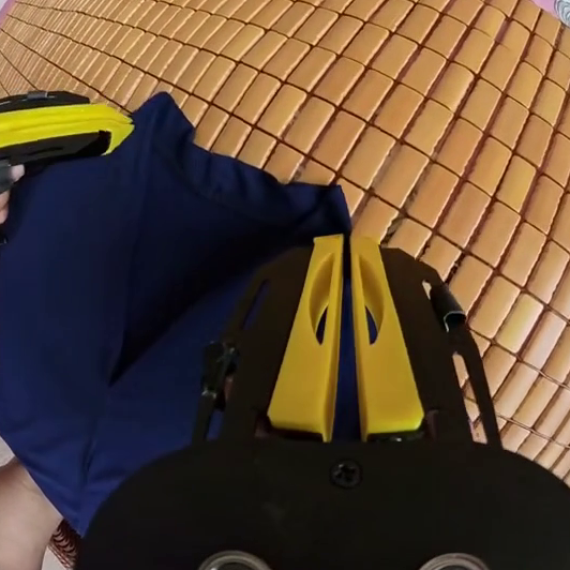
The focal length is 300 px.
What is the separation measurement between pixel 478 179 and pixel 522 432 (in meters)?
0.167

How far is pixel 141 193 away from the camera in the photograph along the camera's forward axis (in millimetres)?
206

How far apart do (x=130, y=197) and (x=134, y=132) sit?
5.1 centimetres

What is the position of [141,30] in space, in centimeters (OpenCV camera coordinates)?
(-15.4, -23.1, 21.0)

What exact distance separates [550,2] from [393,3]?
5.63 inches

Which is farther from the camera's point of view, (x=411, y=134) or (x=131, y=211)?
(x=131, y=211)

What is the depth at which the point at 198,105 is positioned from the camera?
0.193 meters

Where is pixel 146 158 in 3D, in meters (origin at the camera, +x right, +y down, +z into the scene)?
(-0.107, -0.089, 0.202)

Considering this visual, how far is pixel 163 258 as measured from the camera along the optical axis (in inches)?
8.05

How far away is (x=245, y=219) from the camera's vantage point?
0.609 feet

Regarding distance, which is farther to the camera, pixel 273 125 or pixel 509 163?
pixel 273 125

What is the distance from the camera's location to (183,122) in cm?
19.5

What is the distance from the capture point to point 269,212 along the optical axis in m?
0.180

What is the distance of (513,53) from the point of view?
12.3cm

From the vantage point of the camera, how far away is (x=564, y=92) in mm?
115

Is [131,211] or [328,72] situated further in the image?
[131,211]

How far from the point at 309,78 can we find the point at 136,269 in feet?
0.590

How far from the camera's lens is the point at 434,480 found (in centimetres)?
4.4

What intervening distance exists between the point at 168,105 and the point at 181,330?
16.3 cm

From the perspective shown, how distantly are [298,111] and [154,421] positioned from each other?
0.806 feet

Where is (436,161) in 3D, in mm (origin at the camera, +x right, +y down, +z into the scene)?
(87, -71, 149)
